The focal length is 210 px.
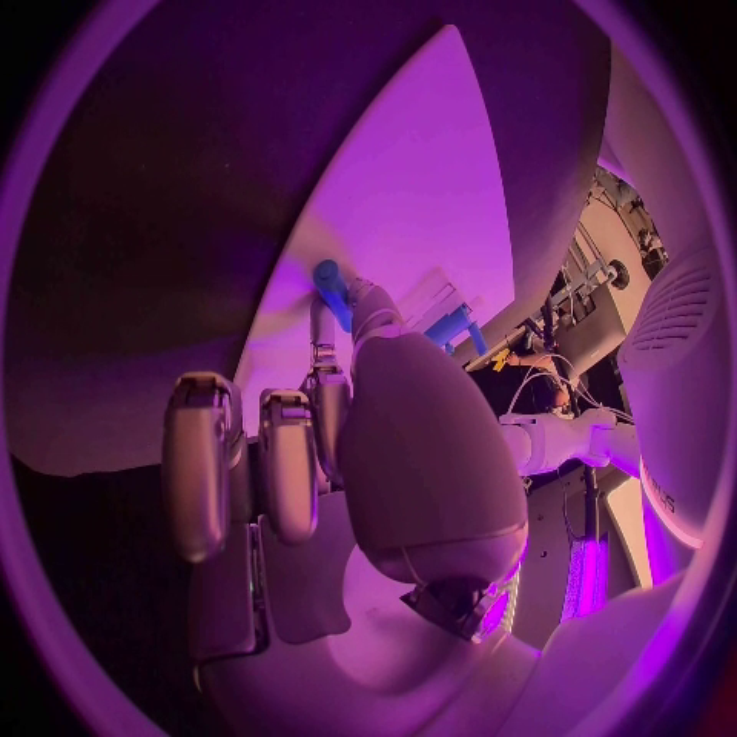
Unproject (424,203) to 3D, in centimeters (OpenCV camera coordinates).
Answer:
(3.3, -7.0, 9.4)

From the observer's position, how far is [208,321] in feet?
0.324

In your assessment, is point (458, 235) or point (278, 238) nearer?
point (278, 238)

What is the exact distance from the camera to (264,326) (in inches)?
4.71

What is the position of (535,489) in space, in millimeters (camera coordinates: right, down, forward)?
(2437, 1372, 2137)

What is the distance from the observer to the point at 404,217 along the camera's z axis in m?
0.098

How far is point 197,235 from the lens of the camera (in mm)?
62

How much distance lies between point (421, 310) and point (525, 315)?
61.0cm

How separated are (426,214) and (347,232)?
1.82 inches

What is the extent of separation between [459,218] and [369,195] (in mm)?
69

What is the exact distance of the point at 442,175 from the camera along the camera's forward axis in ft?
0.269

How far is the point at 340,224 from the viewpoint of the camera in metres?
0.087

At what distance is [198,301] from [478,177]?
0.532 feet

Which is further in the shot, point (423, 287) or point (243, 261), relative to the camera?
point (423, 287)

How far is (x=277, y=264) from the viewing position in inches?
3.60

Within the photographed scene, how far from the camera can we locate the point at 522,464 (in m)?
0.333

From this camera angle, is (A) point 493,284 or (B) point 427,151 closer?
(B) point 427,151

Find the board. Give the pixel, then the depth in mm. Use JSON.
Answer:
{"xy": [423, 186], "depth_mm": 85}
